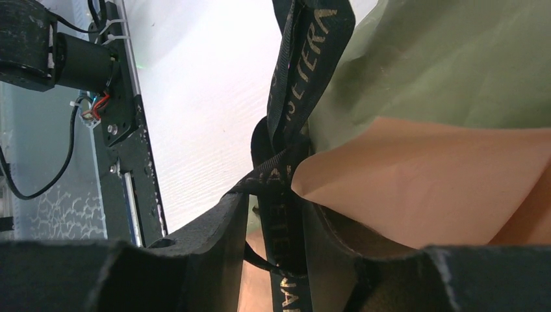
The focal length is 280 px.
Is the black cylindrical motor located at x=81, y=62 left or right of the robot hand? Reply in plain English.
To reach the black cylindrical motor located at x=81, y=62, the hand has to go left.
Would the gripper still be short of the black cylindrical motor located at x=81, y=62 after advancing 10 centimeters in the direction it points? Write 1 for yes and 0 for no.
1
